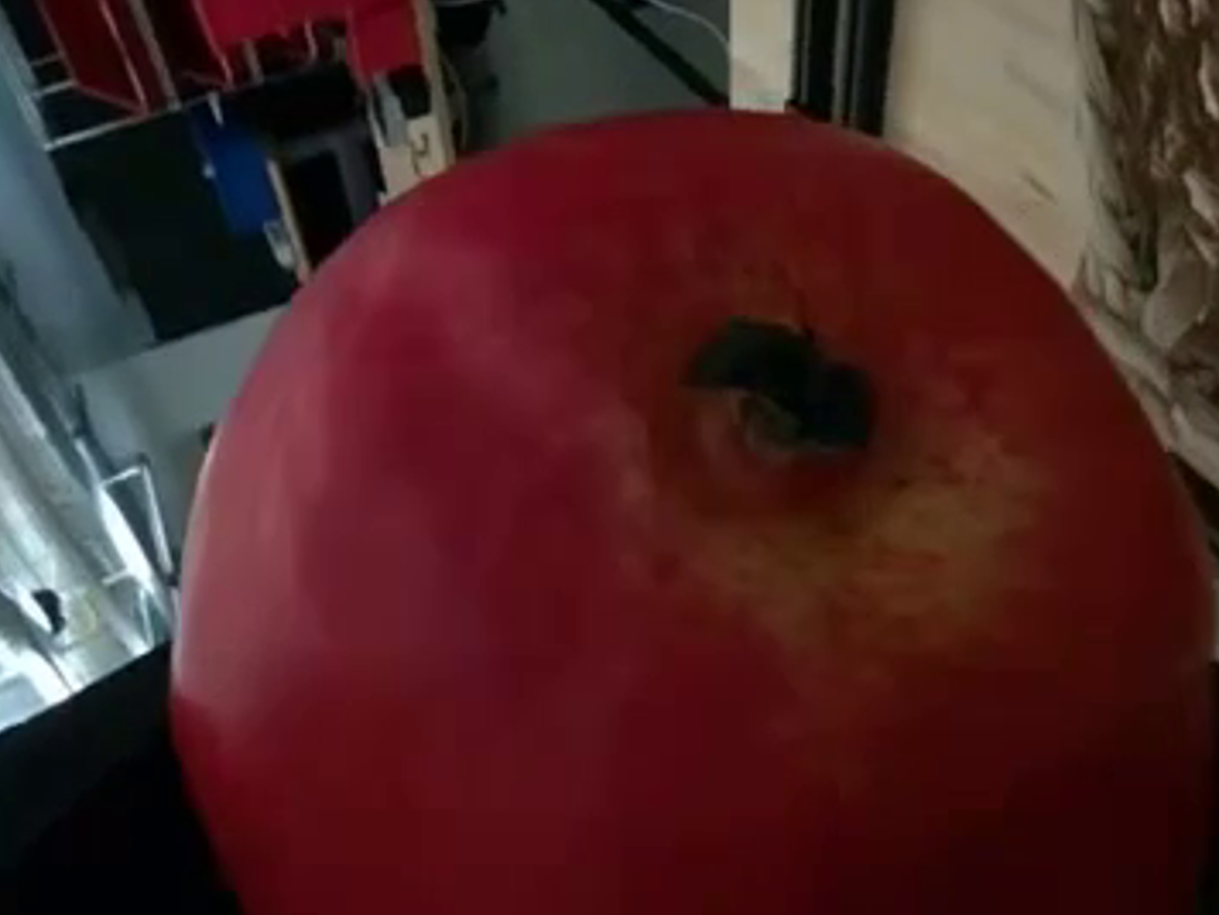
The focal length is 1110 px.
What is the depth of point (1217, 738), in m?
0.073
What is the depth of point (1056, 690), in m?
0.064
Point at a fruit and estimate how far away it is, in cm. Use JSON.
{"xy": [696, 645], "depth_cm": 6.2}
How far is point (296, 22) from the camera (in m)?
2.178
